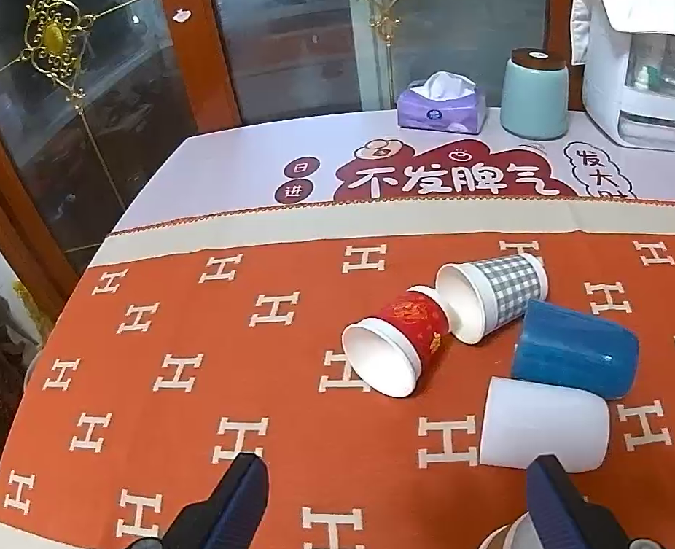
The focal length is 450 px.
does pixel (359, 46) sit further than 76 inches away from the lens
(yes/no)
no
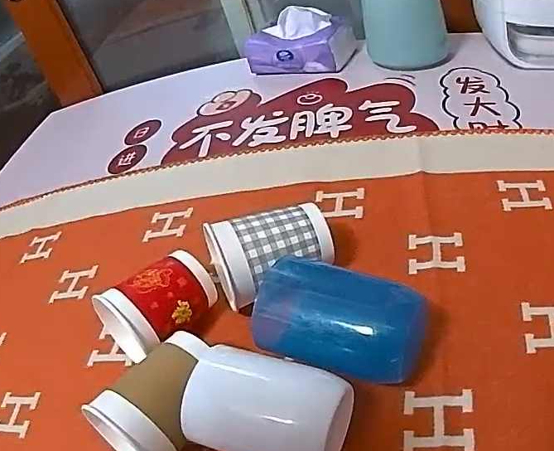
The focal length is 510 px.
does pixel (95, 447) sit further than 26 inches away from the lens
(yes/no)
no
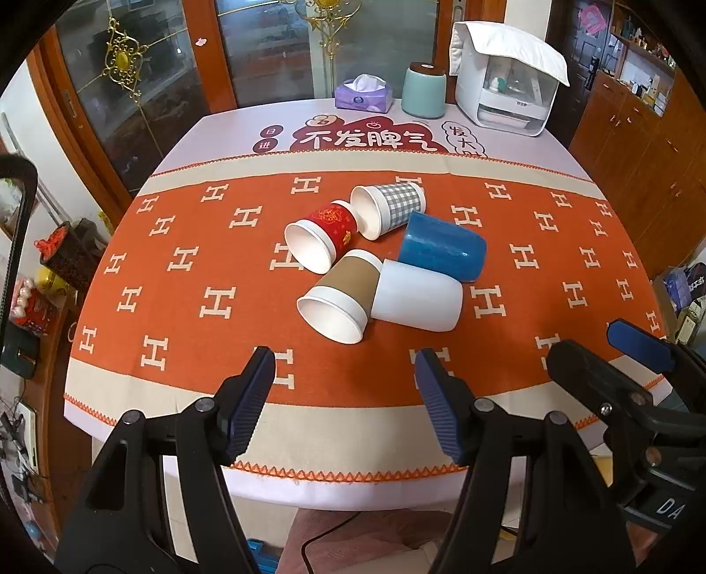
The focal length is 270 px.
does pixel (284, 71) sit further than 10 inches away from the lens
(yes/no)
yes
